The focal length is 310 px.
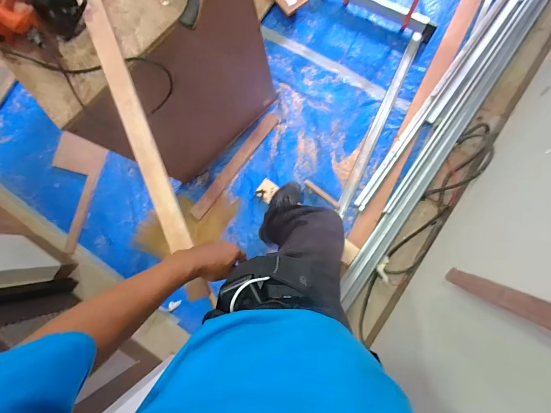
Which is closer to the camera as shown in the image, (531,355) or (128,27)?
(531,355)

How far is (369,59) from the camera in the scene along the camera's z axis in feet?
4.898

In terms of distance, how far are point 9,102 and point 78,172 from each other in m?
0.616

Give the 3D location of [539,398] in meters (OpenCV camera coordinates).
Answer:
(0.387, 0.281, 0.449)

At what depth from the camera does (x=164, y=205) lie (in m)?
0.659

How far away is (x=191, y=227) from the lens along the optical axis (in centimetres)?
146.1

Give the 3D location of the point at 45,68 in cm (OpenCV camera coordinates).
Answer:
(-55.7, -33.6, 74.3)

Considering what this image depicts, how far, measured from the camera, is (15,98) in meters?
1.670

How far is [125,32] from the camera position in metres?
0.749

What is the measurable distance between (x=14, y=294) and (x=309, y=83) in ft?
5.099

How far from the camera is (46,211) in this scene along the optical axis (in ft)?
5.118

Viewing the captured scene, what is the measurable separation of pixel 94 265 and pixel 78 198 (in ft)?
1.150

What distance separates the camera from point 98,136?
0.818m

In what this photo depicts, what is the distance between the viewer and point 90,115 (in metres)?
0.766

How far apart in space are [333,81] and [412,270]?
0.946 metres

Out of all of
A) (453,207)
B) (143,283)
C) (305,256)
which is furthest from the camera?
(453,207)

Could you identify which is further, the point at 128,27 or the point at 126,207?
the point at 126,207

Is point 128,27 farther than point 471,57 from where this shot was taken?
No

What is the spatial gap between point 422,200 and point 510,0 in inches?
41.63

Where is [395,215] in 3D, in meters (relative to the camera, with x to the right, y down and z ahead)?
(0.537, 0.038, 1.366)

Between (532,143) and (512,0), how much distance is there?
37.52 inches

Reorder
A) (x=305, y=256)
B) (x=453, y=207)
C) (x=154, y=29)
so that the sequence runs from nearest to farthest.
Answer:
(x=305, y=256) → (x=154, y=29) → (x=453, y=207)

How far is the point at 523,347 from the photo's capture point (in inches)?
19.38
